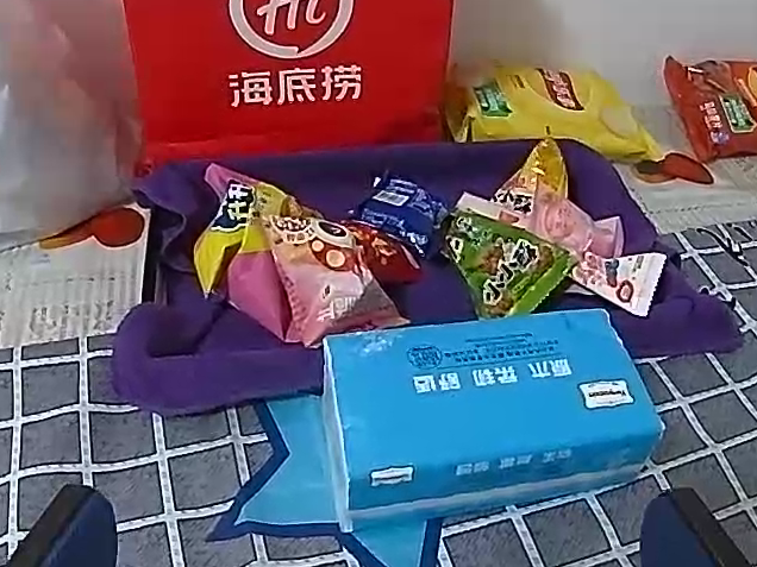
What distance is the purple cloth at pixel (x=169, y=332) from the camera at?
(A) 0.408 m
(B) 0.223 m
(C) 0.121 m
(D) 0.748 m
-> A
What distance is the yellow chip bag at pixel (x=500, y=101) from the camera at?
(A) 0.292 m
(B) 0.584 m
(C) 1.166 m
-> B
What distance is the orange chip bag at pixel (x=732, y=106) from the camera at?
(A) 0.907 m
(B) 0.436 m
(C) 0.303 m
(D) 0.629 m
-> D
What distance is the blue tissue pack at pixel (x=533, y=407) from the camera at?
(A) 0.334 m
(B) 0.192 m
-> A
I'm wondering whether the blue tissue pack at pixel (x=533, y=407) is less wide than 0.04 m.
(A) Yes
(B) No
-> B
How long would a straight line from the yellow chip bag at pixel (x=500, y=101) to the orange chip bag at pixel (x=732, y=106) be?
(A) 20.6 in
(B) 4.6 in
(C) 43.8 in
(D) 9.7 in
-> D
